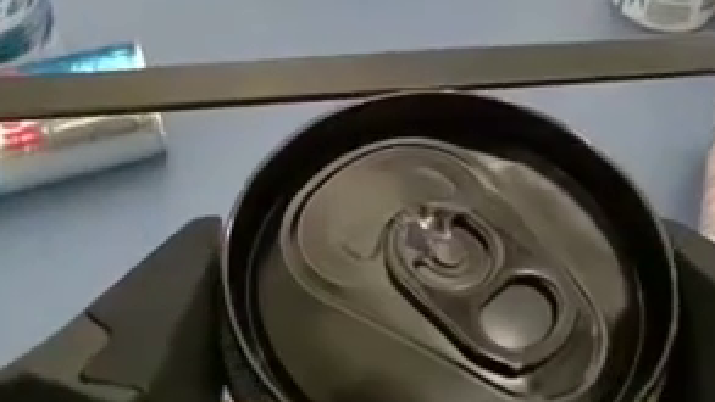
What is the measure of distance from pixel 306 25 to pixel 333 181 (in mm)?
326

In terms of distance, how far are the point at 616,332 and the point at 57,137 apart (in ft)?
0.92

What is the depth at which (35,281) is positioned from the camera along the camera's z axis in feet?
1.06

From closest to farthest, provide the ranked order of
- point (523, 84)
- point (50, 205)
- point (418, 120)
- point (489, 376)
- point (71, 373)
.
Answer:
point (71, 373) < point (489, 376) < point (418, 120) < point (523, 84) < point (50, 205)

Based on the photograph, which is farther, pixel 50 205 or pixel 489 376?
pixel 50 205

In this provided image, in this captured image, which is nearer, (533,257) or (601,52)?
(533,257)

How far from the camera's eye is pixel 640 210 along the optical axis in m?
0.10

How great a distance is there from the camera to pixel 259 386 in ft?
0.29

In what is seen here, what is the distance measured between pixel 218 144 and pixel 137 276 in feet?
0.94

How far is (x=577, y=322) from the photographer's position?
0.306 feet

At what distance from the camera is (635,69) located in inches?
5.72

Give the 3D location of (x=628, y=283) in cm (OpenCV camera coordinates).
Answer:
(3.3, 1.0, 9.8)

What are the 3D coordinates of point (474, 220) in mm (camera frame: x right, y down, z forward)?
(15, 2, 100)

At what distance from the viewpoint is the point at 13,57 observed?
0.35m

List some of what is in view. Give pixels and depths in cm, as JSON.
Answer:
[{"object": "upright can", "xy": [440, 322], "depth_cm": 9.2}]

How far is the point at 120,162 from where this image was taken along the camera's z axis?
0.35 m

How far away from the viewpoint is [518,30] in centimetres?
41.2

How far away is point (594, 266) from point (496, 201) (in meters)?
0.01
